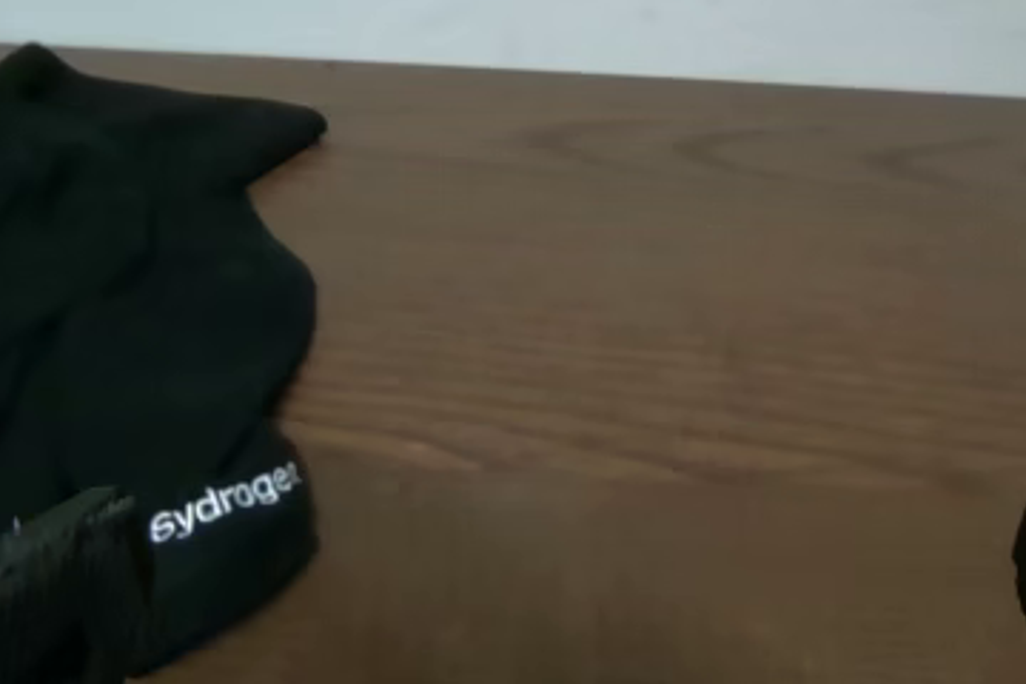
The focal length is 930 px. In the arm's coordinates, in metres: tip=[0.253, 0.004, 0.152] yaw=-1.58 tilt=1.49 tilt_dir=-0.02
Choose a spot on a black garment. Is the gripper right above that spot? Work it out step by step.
Black garment: pixel (32, 346)
Spot straight below the gripper: below the image
Gap right in the image ~ -0.191 m
Gap up in the image ~ 0.196 m
Image right, in the arm's axes = (cos(yaw), sin(yaw)) = (cos(-1.58), sin(-1.58)) = (-0.009, -1.000)
Image up, in the arm's axes = (-sin(yaw), cos(yaw)) = (1.000, -0.009)
Move = gap right * image right + gap up * image up = -0.191 * (-0.009, -1.000) + 0.196 * (1.000, -0.009) = (0.198, 0.189) m
New position = tip + move = (0.253, 0.004) + (0.198, 0.189) = (0.451, 0.193) m
Distance to move = sqrt(0.198**2 + 0.189**2) = 0.274 m
Lined up (within 0.02 m)? 0.274 >= 0.02, so no
